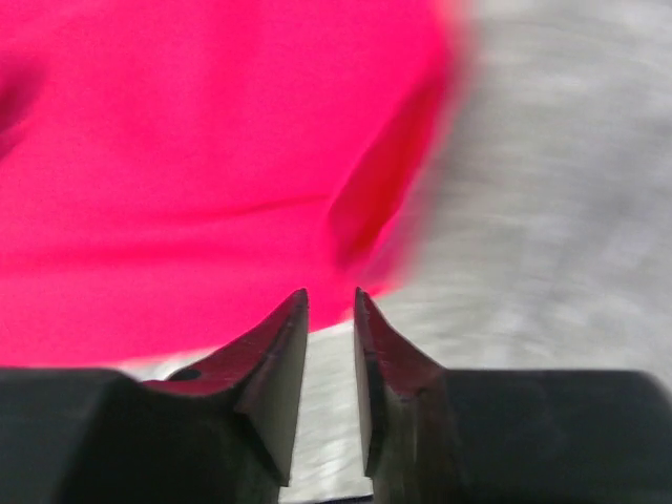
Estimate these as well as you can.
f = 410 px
Judging from the image, how far is the spot at pixel x=172, y=106 from the spot at pixel x=70, y=51? In centimetres, please. Answer: approx. 6.1 centimetres
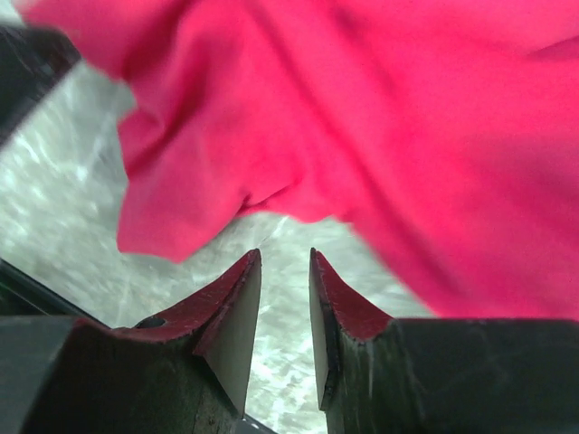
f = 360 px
Judging from the image, how far is the spot at pixel x=183, y=141 from the spot at pixel x=216, y=194? In centimetres, please. Answer: approx. 3.4 centimetres
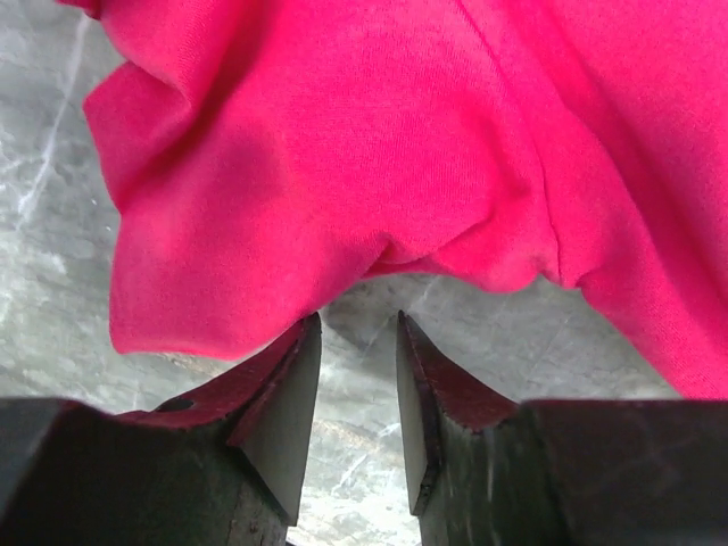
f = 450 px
Judging from the image, how far is the spot at pixel x=479, y=19 from the spot at pixel x=175, y=206? In centimetres, please. Answer: approx. 9.4 centimetres
